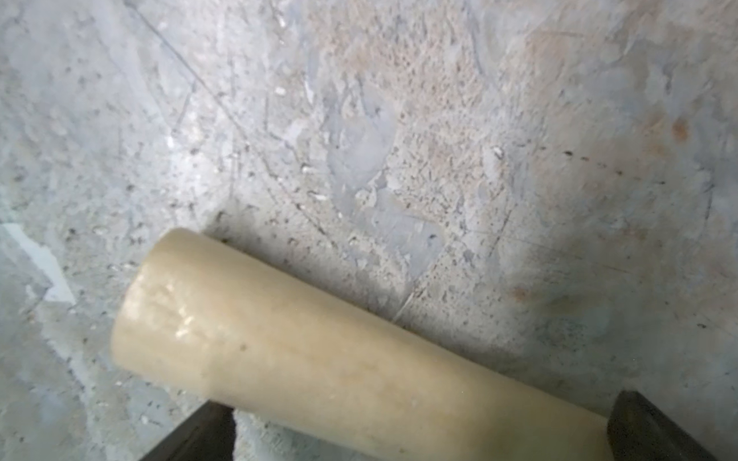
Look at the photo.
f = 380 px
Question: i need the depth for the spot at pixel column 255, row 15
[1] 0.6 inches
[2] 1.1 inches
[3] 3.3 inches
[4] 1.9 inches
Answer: 3

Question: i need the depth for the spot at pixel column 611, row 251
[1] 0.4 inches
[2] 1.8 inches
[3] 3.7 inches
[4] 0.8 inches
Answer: 3

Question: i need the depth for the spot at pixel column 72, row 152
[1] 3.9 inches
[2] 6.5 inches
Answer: 1

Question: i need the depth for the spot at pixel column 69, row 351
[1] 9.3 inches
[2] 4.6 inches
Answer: 2

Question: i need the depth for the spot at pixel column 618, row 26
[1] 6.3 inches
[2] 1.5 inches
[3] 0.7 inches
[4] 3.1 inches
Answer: 4

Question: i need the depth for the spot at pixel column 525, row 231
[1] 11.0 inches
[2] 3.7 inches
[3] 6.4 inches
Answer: 2

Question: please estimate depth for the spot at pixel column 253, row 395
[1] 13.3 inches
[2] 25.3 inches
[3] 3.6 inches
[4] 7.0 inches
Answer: 3

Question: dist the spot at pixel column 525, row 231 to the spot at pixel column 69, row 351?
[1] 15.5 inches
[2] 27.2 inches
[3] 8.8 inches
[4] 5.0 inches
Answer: 4

